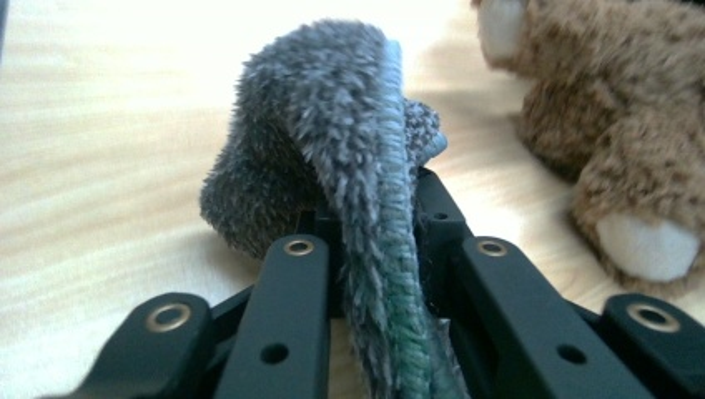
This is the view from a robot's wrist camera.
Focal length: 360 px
For this image, determine the depth of the surface at [218, 251].
Answer: roughly 179 mm
Tell me the distance from the viewpoint to the surface at [461, 225].
Answer: roughly 85 mm
Tell me the distance from the camera to the cloth at [333, 132].
Answer: roughly 86 mm
How long would a straight line from the cloth at [333, 132] to the surface at [534, 301] be?
Answer: roughly 55 mm
I'd like to know which is nearer the camera: the surface at [534, 301] or the surface at [491, 64].
Answer: the surface at [534, 301]
Need depth of the surface at [155, 100] from the camera.
Answer: roughly 229 mm
In the actual world, the surface at [491, 64] is how far from the surface at [155, 100]?
Answer: roughly 237 mm
So which is further, the surface at [235, 42] or the surface at [127, 85]?
Answer: the surface at [235, 42]
